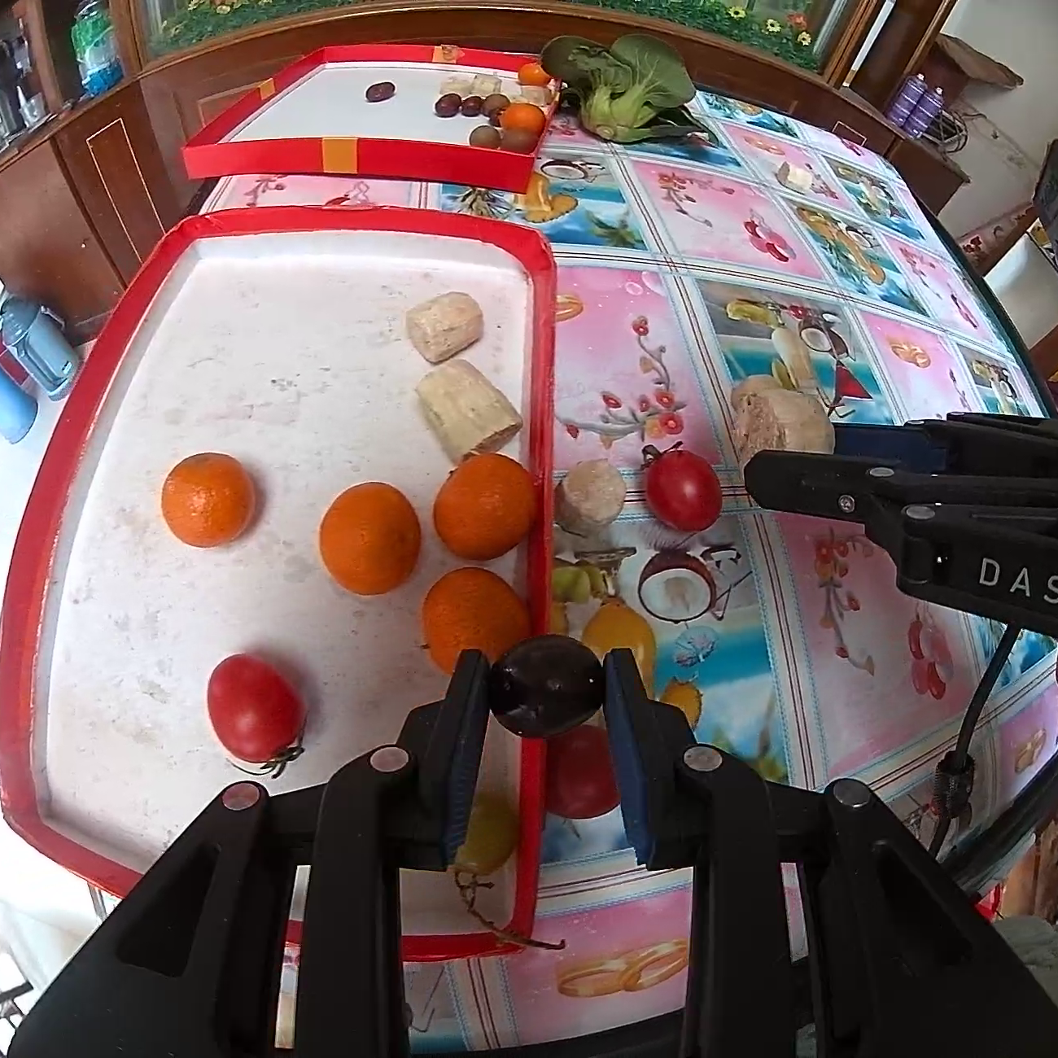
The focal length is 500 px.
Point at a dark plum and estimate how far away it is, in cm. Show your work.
Position in the image: (545, 686)
Opposite edges: (523, 641), (568, 731)
Size in the image = sqrt((568 - 523)^2 + (731 - 641)^2) = 101 px
Actual size: about 2.4 cm
Depth = focal length * actual size / size in the image = 500 * 2.4 / 101 = 11.9 cm
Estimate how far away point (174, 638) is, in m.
0.144
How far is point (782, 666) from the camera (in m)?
0.190
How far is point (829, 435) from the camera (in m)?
0.147
